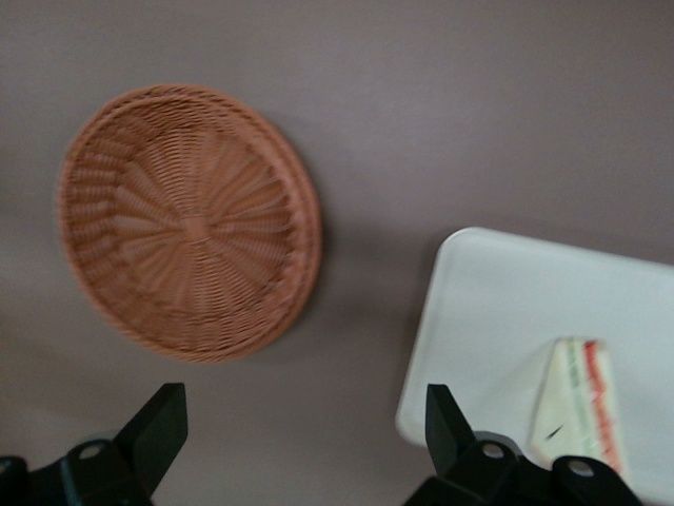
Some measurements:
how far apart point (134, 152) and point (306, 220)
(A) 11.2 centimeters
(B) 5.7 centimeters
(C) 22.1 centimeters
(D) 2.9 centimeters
(C)

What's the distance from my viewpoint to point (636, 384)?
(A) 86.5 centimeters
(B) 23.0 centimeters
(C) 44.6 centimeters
(C)

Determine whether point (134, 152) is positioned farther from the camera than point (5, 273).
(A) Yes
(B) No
(B)

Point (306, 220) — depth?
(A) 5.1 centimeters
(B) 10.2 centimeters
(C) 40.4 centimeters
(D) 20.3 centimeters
(C)

